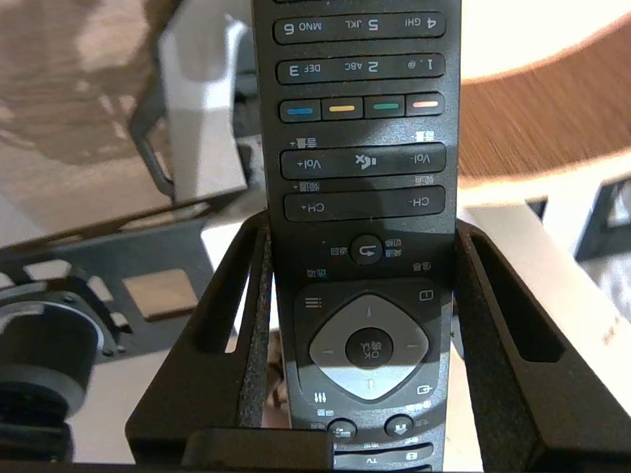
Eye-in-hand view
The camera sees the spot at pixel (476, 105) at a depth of 290 mm.
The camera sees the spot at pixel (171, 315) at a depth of 424 mm.
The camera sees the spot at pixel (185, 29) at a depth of 493 mm.
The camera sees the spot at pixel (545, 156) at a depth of 256 mm.
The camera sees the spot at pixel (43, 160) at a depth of 900 mm.
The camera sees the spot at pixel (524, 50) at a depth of 299 mm.
